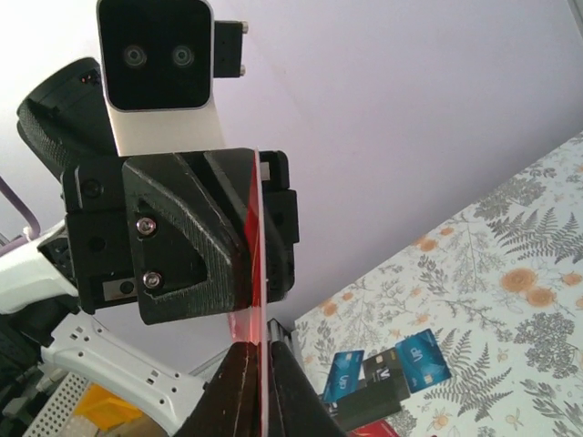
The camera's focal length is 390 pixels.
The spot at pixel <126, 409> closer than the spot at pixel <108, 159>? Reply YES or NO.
NO
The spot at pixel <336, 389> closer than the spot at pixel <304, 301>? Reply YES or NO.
YES
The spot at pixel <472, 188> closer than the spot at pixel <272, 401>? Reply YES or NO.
NO
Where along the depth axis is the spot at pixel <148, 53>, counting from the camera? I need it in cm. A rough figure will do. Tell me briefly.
I'd estimate 15 centimeters.
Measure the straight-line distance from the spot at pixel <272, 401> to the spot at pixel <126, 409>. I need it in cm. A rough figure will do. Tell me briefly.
90 centimeters or so.
